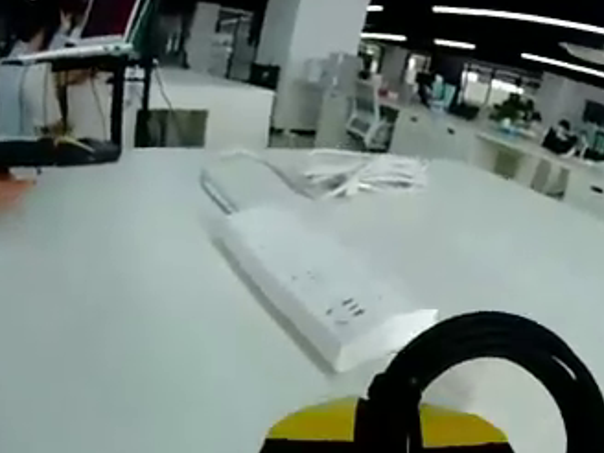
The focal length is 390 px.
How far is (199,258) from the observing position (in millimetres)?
360

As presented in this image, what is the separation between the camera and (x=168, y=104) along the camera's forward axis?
2.034 metres

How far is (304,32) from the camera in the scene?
4648 mm

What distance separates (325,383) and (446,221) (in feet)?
1.290

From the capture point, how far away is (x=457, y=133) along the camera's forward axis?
106.80 inches

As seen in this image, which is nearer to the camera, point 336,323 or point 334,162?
point 336,323

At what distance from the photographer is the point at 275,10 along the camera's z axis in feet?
16.146

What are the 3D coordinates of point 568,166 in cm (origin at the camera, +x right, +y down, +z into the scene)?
(160.8, -38.9, 197.6)

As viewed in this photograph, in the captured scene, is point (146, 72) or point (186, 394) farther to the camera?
point (146, 72)

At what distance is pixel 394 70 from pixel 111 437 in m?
6.092

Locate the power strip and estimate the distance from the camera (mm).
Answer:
[326, 301], 269 mm

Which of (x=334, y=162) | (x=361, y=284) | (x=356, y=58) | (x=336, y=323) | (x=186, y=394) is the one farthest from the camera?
(x=356, y=58)

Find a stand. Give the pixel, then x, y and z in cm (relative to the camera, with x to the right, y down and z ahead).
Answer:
(116, 104), at (-52.4, -32.9, 95.8)

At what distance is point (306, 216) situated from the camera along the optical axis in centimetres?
49.5

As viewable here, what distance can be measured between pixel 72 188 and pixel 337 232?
0.366 metres

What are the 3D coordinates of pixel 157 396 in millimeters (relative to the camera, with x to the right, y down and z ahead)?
(-90, 97, 204)

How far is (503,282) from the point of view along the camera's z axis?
1.297 feet

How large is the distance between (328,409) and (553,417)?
210mm

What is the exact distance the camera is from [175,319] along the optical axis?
0.898ft
